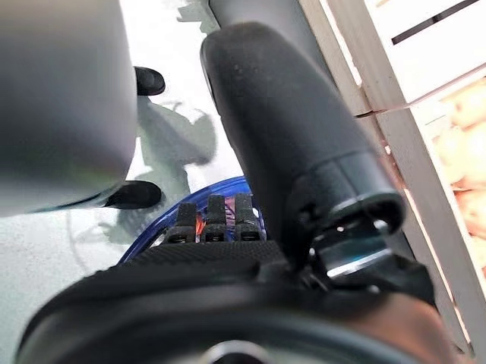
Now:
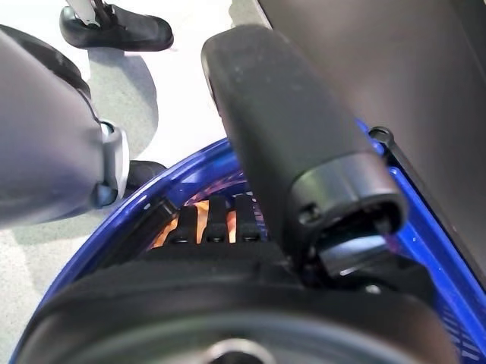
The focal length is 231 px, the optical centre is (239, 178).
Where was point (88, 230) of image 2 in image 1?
[101, 237]
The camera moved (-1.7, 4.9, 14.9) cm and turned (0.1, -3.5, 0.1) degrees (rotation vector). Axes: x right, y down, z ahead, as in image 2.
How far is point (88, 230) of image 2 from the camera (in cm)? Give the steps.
In image 1: (101, 237)
Lens distortion: small
With the camera's turn undone = (101, 237) rotated by (-0.1, 3.5, -0.1) degrees = (120, 236)
Parallax in x = 120 - 88 = 32 px
Pixels from centre = 120 - 239 = -119 px
Depth = (focal length * move right - pixels from centre * move ahead) / parallax = (231 * (-1.7) - (-119) * 14.9) / 32 = (-392.7 - (-1773.1)) / 32 = 1380.4 / 32 = 43.1 cm
